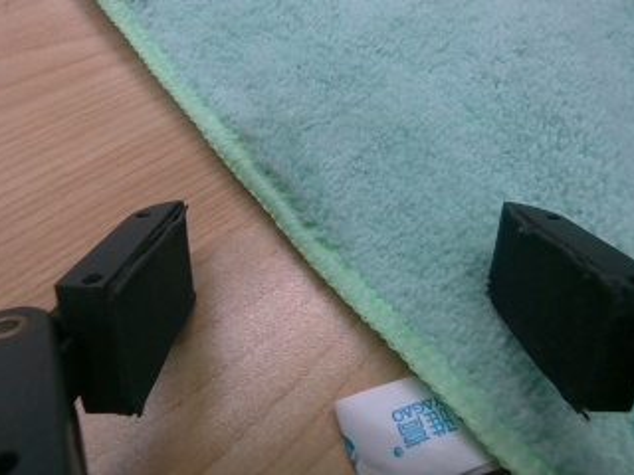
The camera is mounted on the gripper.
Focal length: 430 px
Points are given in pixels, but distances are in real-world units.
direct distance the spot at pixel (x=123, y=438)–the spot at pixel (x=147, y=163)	7.0 cm.
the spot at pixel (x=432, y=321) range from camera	9.2 cm.
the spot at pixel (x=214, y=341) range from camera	9.9 cm.
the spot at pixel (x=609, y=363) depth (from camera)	6.6 cm.
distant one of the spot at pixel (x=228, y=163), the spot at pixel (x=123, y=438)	The spot at pixel (x=228, y=163).
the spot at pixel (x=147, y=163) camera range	11.9 cm.
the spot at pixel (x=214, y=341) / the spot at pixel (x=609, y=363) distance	7.6 cm.
